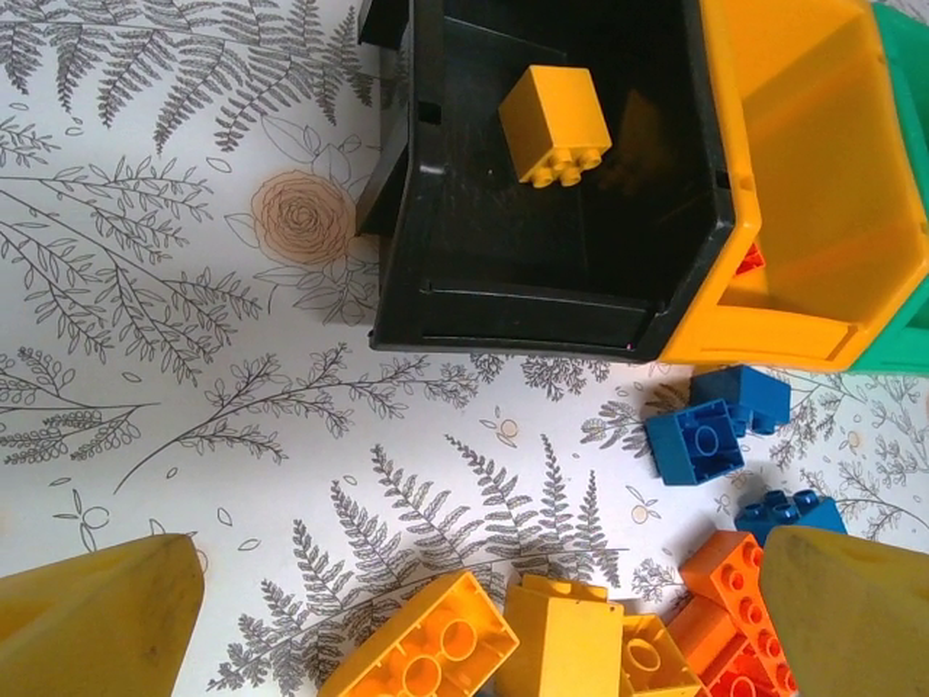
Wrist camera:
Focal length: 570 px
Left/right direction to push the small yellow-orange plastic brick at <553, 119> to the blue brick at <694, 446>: right.
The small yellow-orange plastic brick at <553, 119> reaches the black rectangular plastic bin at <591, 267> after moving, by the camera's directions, 2.1 cm to the right, 5.9 cm down and 2.4 cm forward.
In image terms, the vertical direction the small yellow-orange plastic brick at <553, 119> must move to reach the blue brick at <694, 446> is down.
